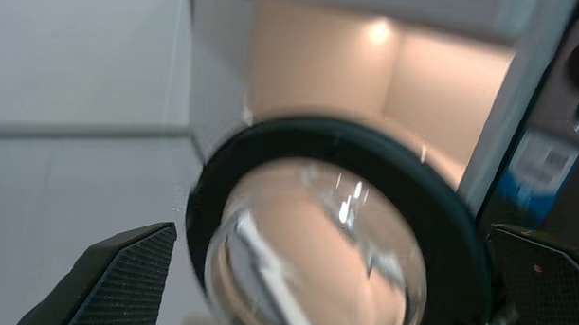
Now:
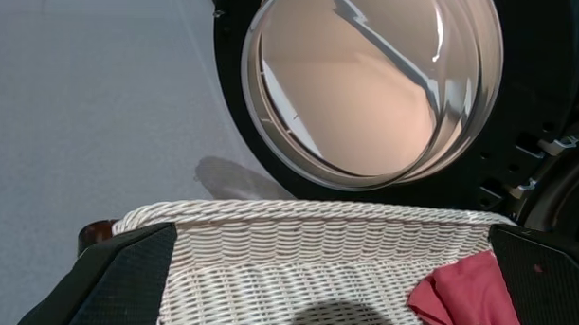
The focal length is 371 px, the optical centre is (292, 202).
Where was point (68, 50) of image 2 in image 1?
[68, 221]
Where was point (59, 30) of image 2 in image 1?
[61, 203]
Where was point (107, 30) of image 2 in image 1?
[104, 198]
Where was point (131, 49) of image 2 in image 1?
[125, 214]
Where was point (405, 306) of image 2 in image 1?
out of view
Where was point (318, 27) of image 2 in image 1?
[272, 241]
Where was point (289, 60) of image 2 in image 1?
[251, 264]
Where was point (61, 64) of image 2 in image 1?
[59, 236]
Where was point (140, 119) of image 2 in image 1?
hidden
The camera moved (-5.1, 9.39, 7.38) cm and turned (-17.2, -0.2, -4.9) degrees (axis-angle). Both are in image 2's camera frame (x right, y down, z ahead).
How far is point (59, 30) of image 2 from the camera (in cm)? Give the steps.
Match in image 1: (61, 203)
Lens distortion: too large to triangulate
Depth by eye ≈ 110.1 cm
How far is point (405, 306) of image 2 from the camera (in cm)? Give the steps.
Match in image 1: out of view, so can't triangulate
Depth by eye ≈ 35.7 cm
